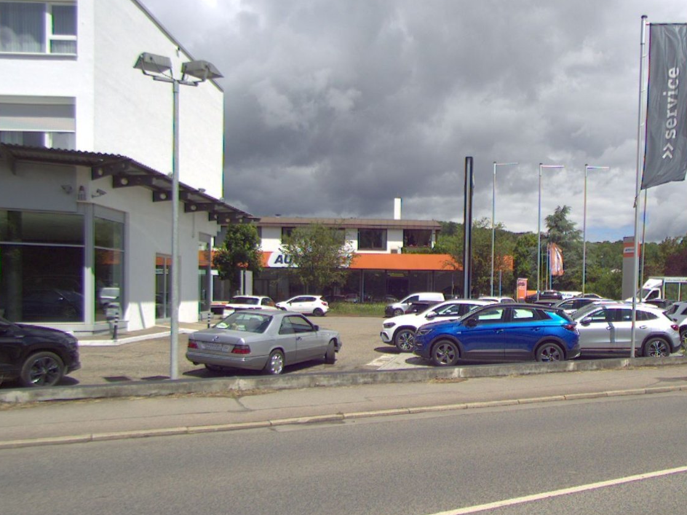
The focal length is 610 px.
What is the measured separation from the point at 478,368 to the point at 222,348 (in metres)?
5.32

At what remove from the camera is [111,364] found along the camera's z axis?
13798 millimetres

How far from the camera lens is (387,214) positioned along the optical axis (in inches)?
2008

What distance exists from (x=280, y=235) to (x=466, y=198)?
26572 mm

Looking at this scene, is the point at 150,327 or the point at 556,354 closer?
the point at 556,354

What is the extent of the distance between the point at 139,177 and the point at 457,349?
39.0ft

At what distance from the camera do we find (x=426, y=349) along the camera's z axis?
1561 centimetres

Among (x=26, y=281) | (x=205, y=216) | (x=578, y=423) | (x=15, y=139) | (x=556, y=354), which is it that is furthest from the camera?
(x=205, y=216)

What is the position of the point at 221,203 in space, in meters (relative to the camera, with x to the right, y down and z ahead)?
(-5.48, -2.38, 29.42)

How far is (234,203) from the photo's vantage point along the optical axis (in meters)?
29.9

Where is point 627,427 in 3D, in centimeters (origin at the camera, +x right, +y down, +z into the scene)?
(348, 200, 693)

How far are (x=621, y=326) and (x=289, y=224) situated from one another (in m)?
32.9

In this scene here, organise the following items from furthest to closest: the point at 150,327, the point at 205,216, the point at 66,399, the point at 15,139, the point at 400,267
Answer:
the point at 400,267 → the point at 205,216 → the point at 150,327 → the point at 15,139 → the point at 66,399

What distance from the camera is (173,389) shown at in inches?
375

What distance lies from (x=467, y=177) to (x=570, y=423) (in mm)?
14896

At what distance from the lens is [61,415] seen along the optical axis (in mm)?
7673

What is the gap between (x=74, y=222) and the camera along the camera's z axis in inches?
778

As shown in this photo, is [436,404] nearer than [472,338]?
Yes

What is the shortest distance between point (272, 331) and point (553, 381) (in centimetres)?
635

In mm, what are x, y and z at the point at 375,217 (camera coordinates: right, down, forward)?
(2789, -3189, 50884)

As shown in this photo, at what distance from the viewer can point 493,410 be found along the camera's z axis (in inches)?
327

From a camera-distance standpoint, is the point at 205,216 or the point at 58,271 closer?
the point at 58,271

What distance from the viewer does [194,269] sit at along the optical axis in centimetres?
2851
